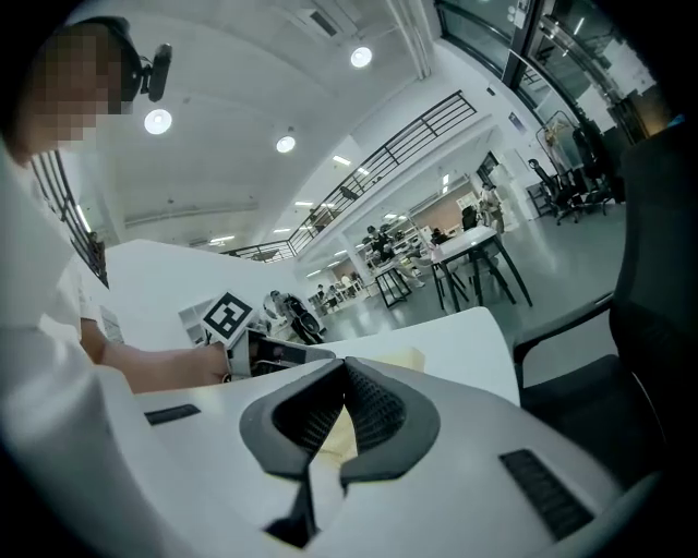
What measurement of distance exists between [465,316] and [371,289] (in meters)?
5.021

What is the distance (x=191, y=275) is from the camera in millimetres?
2477

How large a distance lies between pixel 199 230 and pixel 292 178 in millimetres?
4882

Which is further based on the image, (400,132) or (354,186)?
(354,186)

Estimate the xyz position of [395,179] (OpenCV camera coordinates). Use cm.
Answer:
(134.7, -259.0, 398.5)

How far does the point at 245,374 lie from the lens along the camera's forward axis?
16.7cm

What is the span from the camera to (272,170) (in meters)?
5.175

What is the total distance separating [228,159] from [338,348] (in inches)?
251.86

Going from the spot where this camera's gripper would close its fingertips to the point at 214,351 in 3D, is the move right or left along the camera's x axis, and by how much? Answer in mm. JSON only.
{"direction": "left", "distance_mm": 170}

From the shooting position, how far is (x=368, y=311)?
13.288 ft

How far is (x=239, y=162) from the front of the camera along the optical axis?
4302 millimetres

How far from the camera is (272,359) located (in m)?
0.197

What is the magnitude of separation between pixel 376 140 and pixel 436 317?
17.789ft

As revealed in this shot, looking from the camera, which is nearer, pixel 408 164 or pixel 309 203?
pixel 408 164

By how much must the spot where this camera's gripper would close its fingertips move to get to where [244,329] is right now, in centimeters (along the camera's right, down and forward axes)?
(-11.9, 1.6, 7.7)

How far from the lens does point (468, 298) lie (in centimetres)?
184.4

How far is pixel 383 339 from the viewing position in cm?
61.3

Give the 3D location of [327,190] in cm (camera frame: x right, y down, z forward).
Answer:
(-90.5, -439.1, 793.5)

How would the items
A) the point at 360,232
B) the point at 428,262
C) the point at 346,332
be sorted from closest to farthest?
the point at 428,262 < the point at 346,332 < the point at 360,232

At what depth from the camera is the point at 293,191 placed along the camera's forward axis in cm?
655.3

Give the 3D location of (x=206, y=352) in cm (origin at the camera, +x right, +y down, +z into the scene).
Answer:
(-19.0, 10.6, 17.5)

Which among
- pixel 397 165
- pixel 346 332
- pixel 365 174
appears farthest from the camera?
pixel 365 174

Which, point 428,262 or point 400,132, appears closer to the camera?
point 428,262

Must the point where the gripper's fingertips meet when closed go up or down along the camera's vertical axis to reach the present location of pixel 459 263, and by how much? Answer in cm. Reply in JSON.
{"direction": "up", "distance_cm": 20.8}

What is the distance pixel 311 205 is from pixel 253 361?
9.560 metres

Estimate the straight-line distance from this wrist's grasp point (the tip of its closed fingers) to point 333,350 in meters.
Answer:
0.736

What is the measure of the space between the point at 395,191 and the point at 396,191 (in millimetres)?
52
